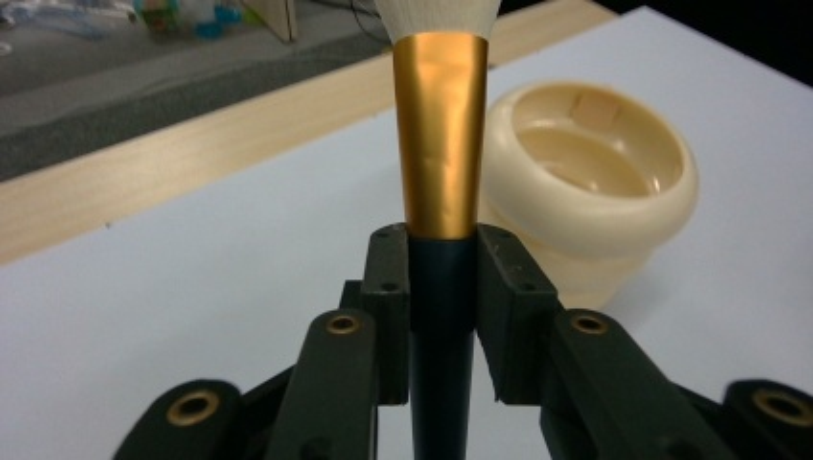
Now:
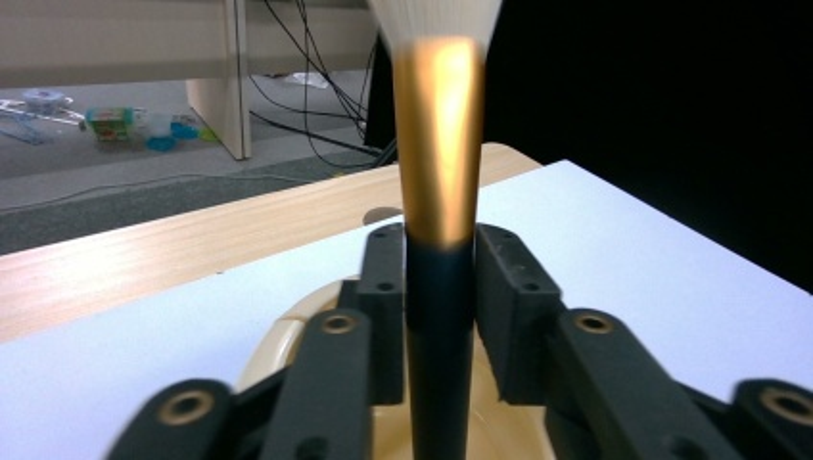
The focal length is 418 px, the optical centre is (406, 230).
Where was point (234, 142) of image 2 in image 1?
[280, 23]
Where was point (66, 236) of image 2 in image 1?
[151, 127]
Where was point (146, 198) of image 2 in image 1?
[209, 87]
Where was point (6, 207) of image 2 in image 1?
[94, 104]
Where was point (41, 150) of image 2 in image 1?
[103, 45]
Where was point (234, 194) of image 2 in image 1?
[289, 78]
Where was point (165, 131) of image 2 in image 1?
[210, 16]
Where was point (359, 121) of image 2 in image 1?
out of view
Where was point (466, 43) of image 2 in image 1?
moved
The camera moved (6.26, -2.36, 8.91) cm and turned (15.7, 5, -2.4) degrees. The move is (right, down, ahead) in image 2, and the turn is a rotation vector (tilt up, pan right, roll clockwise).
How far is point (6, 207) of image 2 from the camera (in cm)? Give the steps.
Same point in image 1: (94, 104)
Lens distortion: small
Corrected for the turn = (94, 104) rotated by (-15.7, -5, 2.4) degrees = (54, 204)
Parallax in x = 54 - 6 = 48 px
Pixels from centre = 54 - 406 = -352 px
Depth = (focal length * move right - pixels from centre * move ahead) / parallax = (418 * 6.26 - (-352) * 8.91) / 48 = (2616.68 - (-3136.32)) / 48 = 5753 / 48 = 119.9 cm
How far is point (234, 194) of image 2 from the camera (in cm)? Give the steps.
Same point in image 1: (289, 78)
Lens distortion: small
Corrected for the turn = (289, 78) rotated by (-15.7, -5, 2.4) degrees = (261, 191)
Parallax in x = 261 - 234 = 27 px
Pixels from centre = 261 - 406 = -145 px
Depth = (focal length * move right - pixels from centre * move ahead) / parallax = (418 * 6.26 - (-145) * 8.91) / 27 = (2616.68 - (-1291.95)) / 27 = 3908.63 / 27 = 144.8 cm
